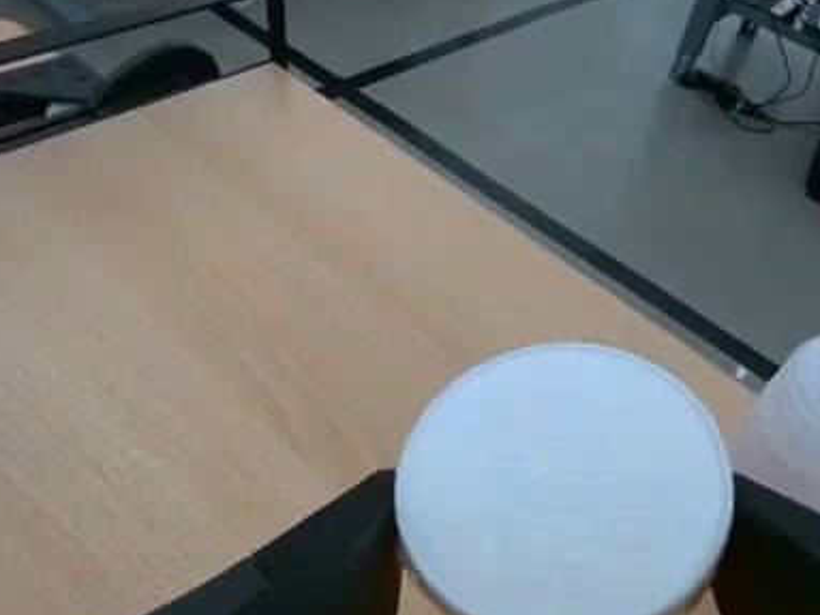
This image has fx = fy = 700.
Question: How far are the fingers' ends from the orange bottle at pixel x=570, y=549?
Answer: 0.022 m

